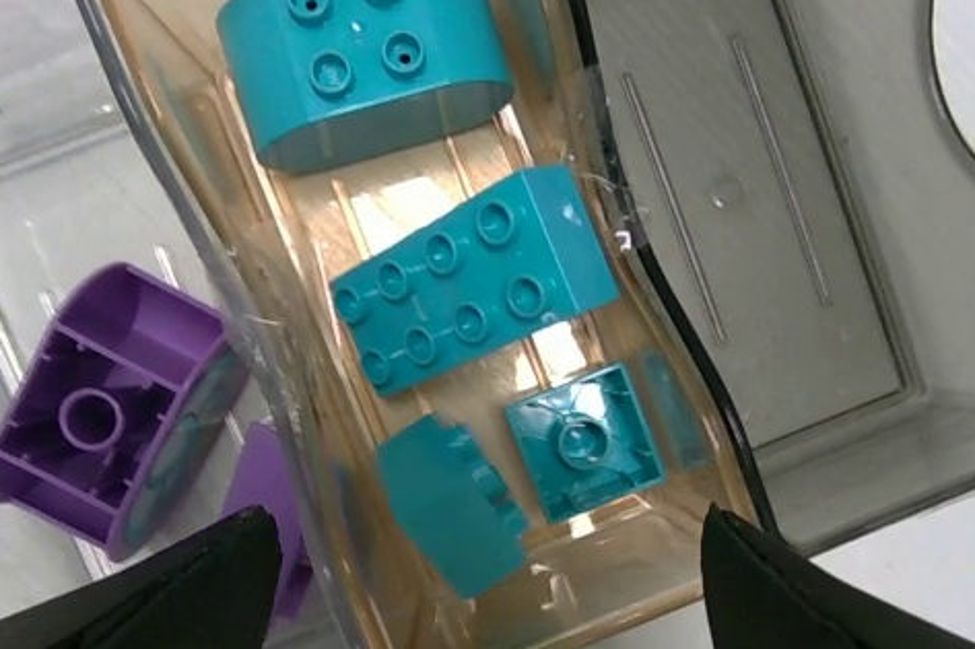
**Question:** For someone facing the lens head-on, which arm, right or left, could reach the purple lego at pixel <135, 378> without crossing their body?
**Answer:** Right

**Question:** Would lifting the purple lego at pixel <135, 378> straight up in the picture leave it on the left side of the image?
**Answer:** Yes

